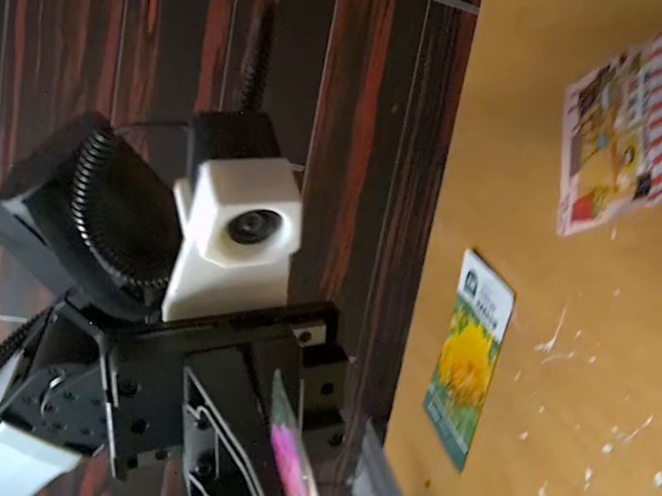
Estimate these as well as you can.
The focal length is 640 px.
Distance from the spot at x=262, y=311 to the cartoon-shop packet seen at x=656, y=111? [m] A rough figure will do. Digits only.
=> 0.28
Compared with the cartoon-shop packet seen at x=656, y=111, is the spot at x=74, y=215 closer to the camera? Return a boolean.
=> True
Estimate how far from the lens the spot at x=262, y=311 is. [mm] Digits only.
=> 274
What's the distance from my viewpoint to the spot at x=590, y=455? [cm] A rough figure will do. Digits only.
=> 39
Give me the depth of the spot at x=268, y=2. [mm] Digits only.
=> 766
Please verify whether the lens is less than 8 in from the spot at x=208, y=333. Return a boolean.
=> False
